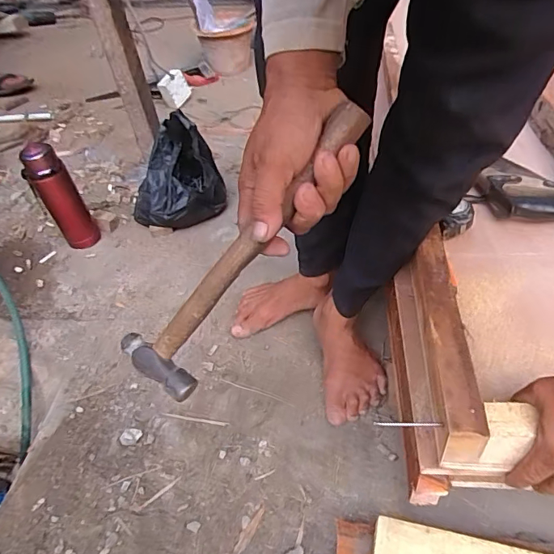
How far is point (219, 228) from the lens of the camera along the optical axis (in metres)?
1.083

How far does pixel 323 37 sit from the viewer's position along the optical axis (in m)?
0.364

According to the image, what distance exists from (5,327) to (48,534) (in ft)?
1.508

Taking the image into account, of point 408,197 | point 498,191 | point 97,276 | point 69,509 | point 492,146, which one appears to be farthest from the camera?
point 97,276

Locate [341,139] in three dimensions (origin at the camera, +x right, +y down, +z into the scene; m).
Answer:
(0.051, -0.106, 0.363)

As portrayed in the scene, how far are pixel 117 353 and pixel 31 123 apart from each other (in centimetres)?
116.5

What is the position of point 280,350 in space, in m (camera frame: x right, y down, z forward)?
(0.006, 0.134, 0.801)

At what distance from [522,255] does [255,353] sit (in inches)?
17.86

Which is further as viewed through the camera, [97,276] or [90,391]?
[97,276]

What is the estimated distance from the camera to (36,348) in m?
0.851

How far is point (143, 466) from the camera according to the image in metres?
0.660

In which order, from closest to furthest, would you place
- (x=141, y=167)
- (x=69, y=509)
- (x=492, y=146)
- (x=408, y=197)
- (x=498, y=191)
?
1. (x=492, y=146)
2. (x=408, y=197)
3. (x=69, y=509)
4. (x=498, y=191)
5. (x=141, y=167)

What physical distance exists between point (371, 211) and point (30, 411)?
0.700 meters

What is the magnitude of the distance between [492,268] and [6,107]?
1805mm

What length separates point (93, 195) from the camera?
1.246 metres

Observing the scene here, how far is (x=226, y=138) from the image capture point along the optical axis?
4.718 feet

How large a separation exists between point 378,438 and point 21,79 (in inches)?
75.79

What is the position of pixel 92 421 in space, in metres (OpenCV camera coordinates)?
(-0.302, 0.238, 0.725)

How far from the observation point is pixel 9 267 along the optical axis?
1048 millimetres

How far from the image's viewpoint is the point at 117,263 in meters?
1.031

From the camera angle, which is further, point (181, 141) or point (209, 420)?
point (181, 141)

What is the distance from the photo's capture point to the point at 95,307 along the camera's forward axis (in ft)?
3.061

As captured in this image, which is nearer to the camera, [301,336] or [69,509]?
[69,509]
